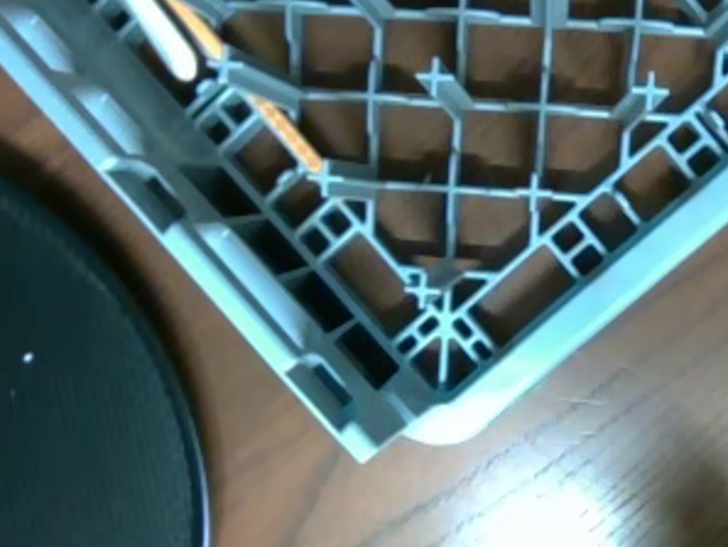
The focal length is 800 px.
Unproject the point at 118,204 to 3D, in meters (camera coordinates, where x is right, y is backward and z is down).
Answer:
(-0.115, -0.414, -0.032)

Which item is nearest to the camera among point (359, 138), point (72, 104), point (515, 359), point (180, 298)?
point (72, 104)

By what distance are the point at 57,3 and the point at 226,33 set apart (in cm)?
6.8

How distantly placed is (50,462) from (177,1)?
234 mm

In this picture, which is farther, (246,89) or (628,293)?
(246,89)

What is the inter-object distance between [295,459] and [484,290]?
13.1cm

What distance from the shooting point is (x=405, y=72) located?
369mm

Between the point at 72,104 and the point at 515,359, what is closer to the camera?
the point at 72,104

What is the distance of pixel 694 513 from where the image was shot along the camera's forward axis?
0.362m

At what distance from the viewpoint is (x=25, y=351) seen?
426 millimetres

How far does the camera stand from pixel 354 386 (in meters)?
0.317

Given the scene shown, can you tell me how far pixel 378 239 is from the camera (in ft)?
1.215

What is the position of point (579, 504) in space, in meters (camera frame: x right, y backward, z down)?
(0.106, -0.375, 0.114)

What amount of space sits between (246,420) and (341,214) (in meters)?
0.116

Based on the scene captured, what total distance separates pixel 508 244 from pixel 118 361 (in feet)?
0.656

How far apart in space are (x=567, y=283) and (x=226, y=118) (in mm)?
172

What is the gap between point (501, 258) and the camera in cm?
36.7

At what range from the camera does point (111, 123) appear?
0.325 metres

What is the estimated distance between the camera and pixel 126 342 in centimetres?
41.3

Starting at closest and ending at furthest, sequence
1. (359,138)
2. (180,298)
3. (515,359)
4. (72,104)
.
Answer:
1. (72,104)
2. (515,359)
3. (359,138)
4. (180,298)

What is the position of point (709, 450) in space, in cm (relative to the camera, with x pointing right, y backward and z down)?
(16.7, -35.8, 8.5)

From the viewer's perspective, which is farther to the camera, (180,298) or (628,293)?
(180,298)

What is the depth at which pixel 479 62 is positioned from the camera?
14.24 inches
